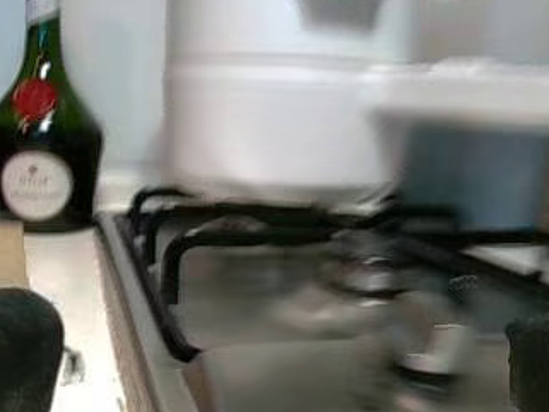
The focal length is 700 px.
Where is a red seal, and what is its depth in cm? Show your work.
Location: (35, 96)
Opposite edges: (12, 101), (55, 101)
Apparent size = 55 - 12 = 43 px
Physical size: about 3.4 cm
Distance = focal length * physical size / apparent size = 700 * 3.4 / 43 = 55.3 cm
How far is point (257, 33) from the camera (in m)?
0.455
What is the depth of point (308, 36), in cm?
45.0
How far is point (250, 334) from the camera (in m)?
0.321
